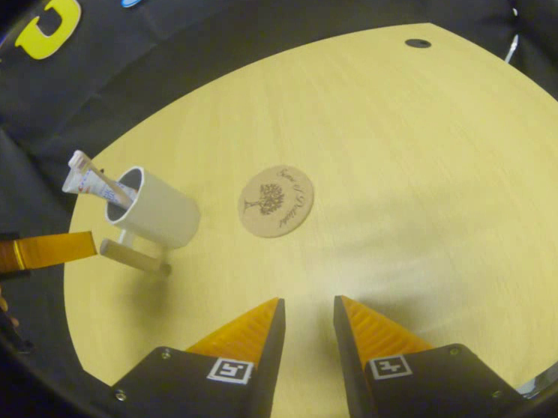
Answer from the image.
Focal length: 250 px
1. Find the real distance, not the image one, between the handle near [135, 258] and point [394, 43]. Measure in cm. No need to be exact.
~62 cm.
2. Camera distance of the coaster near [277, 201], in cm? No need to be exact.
~27 cm.
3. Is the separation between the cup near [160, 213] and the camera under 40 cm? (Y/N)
Y.
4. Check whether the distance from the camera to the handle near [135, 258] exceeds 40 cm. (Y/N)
N.
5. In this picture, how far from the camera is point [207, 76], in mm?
~507 mm.
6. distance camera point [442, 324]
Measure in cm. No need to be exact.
~15 cm.
